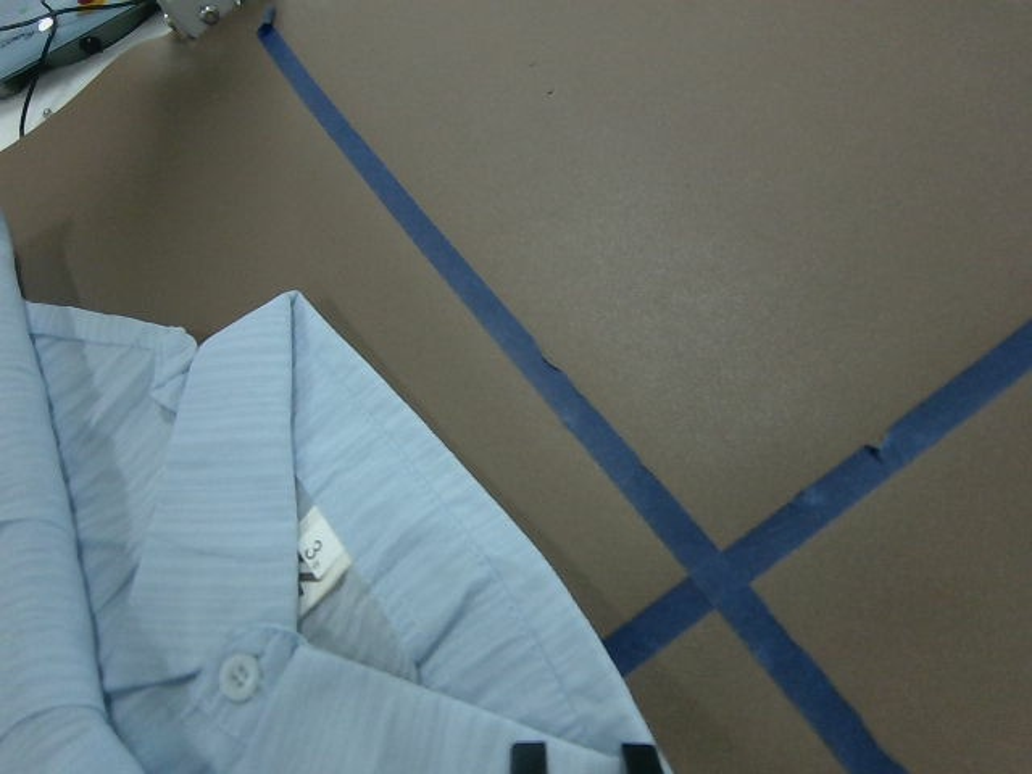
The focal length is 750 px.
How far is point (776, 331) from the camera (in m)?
0.213
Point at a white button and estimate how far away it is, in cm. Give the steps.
Pixel: (242, 673)
Edges: (240, 653), (240, 700)
Size in pixels = 700 - 653 = 47 px
Actual size: about 1.2 cm
Depth = focal length * actual size / size in pixels = 750 * 1.2 / 47 = 19.1 cm
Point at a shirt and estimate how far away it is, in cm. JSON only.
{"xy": [166, 460], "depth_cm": 24.5}
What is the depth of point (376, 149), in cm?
30.9
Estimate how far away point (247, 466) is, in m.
0.233
